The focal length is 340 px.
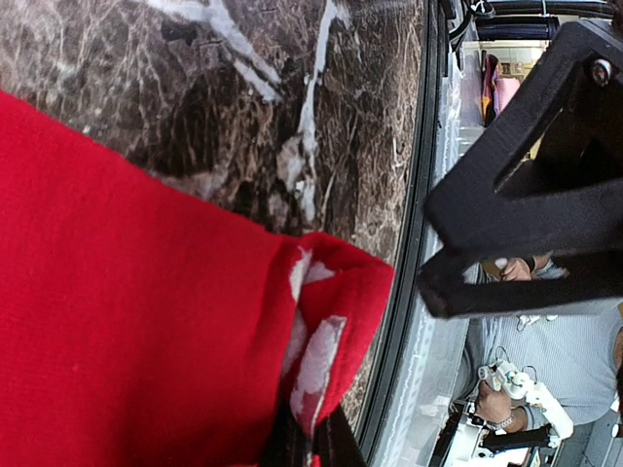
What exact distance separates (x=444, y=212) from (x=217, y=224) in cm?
4.5

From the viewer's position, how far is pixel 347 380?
0.257 feet

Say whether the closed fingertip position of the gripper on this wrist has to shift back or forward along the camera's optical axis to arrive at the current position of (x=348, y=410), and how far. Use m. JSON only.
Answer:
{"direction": "forward", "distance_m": 0.048}

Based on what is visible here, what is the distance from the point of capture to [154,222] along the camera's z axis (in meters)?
0.053

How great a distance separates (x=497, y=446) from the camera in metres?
0.679

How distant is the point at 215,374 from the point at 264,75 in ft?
0.228

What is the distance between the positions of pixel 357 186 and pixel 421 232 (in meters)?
0.097

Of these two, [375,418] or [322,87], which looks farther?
[375,418]

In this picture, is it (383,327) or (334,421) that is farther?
(383,327)

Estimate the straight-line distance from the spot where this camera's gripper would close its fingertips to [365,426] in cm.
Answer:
9.7

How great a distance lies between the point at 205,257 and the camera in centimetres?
6.4

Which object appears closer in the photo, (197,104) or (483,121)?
(197,104)

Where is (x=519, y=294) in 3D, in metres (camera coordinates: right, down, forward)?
(0.058, 0.016, 0.076)

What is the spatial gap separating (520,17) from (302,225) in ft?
2.344

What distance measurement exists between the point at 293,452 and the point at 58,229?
0.203 feet

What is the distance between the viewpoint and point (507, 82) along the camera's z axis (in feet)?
1.771

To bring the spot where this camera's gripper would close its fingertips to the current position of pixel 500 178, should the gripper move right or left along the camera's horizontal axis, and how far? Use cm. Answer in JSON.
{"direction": "right", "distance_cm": 3.8}

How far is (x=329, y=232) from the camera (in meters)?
0.107

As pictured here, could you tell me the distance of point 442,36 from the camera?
248 millimetres

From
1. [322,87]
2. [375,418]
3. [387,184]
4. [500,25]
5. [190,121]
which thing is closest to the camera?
[190,121]

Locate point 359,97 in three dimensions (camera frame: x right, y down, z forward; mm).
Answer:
(21, -52, 118)

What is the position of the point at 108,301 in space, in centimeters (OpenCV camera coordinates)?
(-3.1, 1.1, 4.7)

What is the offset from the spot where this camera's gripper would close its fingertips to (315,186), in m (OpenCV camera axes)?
(0.002, -0.066, 0.007)

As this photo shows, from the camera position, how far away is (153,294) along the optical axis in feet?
0.177

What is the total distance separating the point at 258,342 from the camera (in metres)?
0.074

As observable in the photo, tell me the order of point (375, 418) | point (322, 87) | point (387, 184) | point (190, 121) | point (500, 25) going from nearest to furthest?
point (190, 121), point (322, 87), point (387, 184), point (375, 418), point (500, 25)

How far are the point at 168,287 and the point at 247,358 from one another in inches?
1.04
